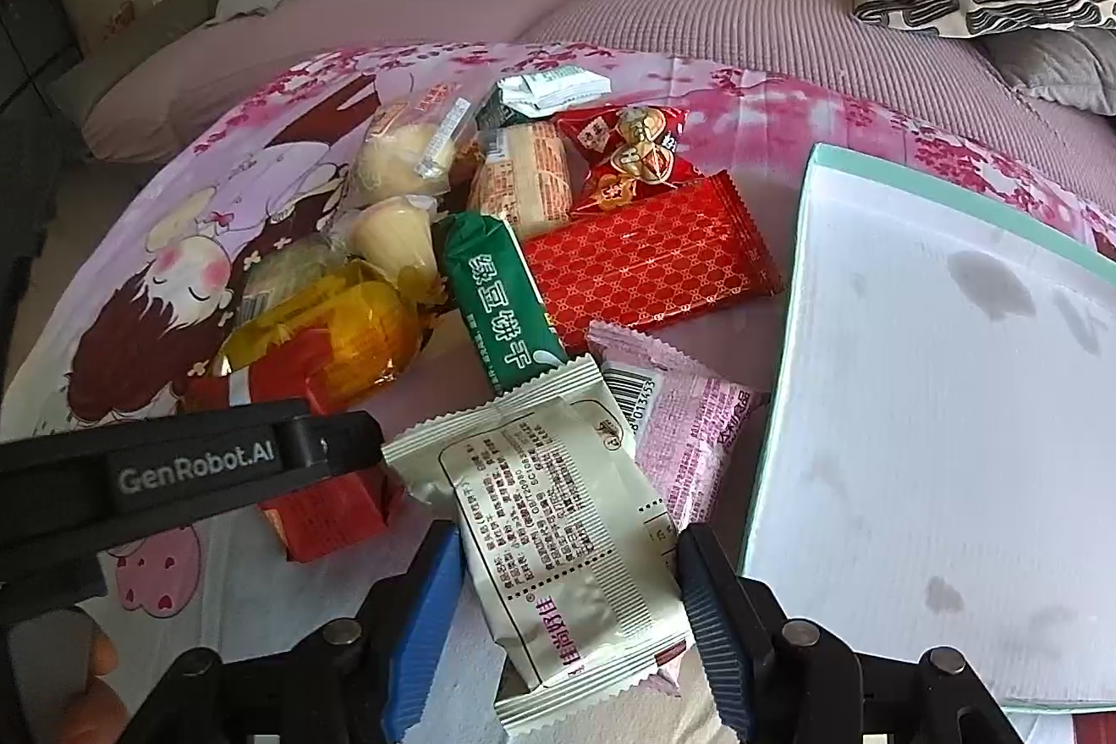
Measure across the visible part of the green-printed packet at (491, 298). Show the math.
Real size: about 2.5 cm
Opposite edges: (461, 312), (532, 280)
Apparent size = sqrt((532 - 461)^2 + (312 - 280)^2) = 78 px
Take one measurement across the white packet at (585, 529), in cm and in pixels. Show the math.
Real size: about 4.7 cm
Opposite edges: (472, 579), (658, 497)
Apparent size = sqrt((658 - 472)^2 + (579 - 497)^2) = 203 px
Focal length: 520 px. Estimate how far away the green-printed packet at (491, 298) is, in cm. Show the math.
Depth = focal length * real size / apparent size = 520 * 2.5 / 78 = 16.7 cm
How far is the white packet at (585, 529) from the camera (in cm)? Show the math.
Depth = focal length * real size / apparent size = 520 * 4.7 / 203 = 12.0 cm
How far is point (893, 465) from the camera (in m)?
0.161
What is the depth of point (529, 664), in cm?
10.6
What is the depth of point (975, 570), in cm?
13.6
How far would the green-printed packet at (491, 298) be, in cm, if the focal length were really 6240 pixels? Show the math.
Depth = focal length * real size / apparent size = 6240 * 2.5 / 78 = 200.0 cm
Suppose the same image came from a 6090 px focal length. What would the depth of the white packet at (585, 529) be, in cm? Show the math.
Depth = focal length * real size / apparent size = 6090 * 4.7 / 203 = 141.0 cm
